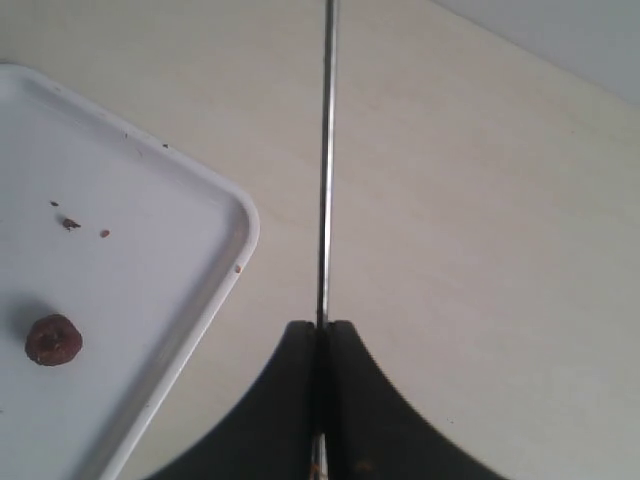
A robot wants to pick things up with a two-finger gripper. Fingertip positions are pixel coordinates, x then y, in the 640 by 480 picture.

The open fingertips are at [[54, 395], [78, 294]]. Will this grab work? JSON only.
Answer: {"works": true}

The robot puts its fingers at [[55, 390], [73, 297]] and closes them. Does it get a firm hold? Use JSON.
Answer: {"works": true}

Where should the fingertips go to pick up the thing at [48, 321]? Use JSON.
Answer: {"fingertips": [[43, 388], [77, 298]]}

